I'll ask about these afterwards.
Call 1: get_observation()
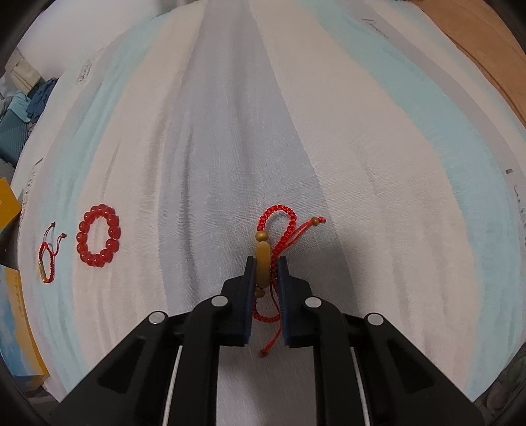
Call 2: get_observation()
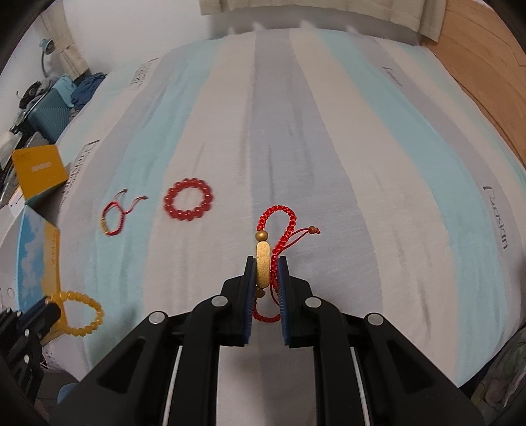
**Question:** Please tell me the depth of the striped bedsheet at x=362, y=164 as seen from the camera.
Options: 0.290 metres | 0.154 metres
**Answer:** 0.290 metres

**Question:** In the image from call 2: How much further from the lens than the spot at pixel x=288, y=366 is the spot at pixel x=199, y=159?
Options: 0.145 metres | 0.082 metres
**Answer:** 0.145 metres

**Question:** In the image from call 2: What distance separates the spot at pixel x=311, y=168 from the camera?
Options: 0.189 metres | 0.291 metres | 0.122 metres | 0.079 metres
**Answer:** 0.291 metres

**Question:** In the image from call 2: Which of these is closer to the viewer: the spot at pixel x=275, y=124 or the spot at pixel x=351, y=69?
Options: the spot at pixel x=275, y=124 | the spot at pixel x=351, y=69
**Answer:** the spot at pixel x=275, y=124

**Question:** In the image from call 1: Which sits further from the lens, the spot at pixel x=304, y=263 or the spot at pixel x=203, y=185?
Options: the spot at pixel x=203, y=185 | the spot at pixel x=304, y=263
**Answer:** the spot at pixel x=203, y=185

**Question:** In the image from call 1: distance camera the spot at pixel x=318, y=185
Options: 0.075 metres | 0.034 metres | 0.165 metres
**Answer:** 0.165 metres

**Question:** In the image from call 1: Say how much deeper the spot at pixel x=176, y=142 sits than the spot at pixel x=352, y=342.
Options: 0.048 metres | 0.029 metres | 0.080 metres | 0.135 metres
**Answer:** 0.135 metres

